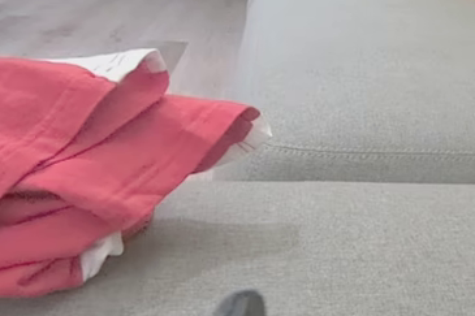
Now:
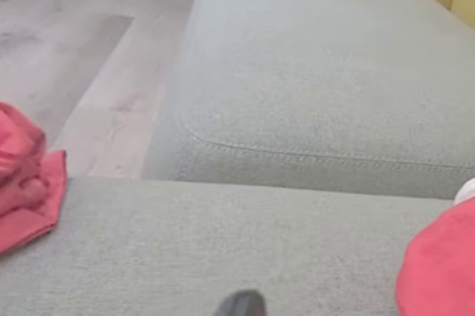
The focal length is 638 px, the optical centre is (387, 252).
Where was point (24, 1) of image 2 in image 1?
[85, 34]
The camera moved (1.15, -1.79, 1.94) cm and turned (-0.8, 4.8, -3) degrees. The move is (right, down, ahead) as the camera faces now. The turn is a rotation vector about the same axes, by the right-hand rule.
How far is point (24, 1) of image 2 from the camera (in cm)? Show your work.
Same point in image 1: (85, 34)
Lens distortion: too large to triangulate
Estimated depth ≈ 218.2 cm
